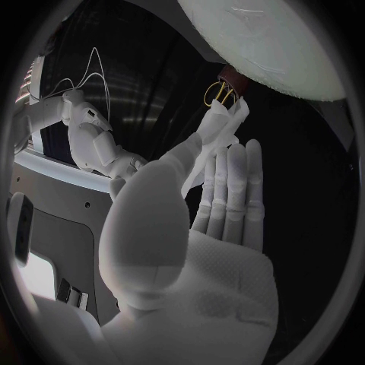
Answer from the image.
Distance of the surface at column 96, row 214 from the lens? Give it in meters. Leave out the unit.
0.959
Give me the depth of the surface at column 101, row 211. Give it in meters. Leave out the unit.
1.014
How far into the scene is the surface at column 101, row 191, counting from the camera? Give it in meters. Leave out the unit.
1.125
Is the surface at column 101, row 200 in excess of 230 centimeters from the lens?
nope
